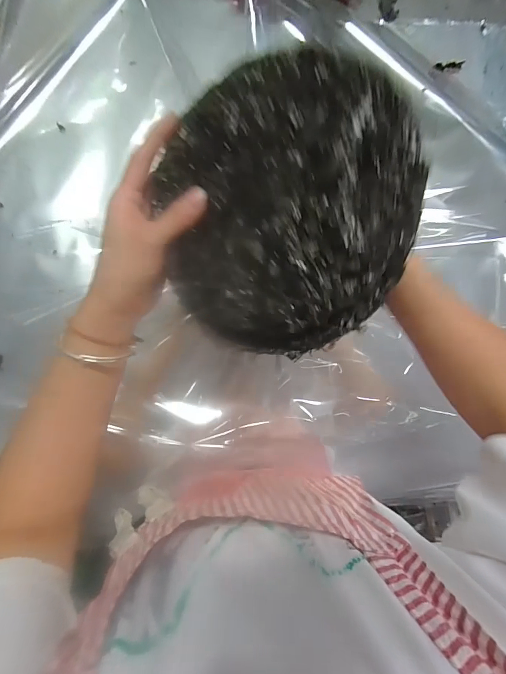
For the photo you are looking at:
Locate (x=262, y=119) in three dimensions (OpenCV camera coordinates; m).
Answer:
(0.007, -0.164, 0.275)

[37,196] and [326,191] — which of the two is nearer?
[326,191]

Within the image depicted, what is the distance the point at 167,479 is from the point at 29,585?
24.9 centimetres

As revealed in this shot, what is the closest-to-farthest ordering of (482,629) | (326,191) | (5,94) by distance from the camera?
(482,629) → (326,191) → (5,94)

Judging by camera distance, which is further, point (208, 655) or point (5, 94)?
point (5, 94)

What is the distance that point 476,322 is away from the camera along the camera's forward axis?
1.007 feet

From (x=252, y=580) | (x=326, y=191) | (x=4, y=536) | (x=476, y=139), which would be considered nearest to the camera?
(x=252, y=580)

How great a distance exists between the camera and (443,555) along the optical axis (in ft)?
0.788

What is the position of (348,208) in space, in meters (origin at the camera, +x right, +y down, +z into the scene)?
(0.065, -0.088, 0.249)

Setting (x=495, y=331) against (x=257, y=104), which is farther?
(x=495, y=331)

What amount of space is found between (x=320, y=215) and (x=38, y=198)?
1.333ft

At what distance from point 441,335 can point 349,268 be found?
0.414 ft

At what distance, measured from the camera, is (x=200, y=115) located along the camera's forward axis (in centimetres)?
29.5

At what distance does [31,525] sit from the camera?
29.2 cm

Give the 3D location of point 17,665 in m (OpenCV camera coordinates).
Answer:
(-0.137, 0.190, 0.208)

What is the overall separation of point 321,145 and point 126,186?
155mm

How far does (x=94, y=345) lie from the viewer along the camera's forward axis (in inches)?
11.73

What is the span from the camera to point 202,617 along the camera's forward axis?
20.5 cm

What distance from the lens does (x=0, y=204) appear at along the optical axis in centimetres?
46.5

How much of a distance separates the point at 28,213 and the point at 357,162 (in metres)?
0.429

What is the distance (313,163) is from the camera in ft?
0.852

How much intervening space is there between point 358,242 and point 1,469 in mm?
339

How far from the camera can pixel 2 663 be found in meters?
0.206
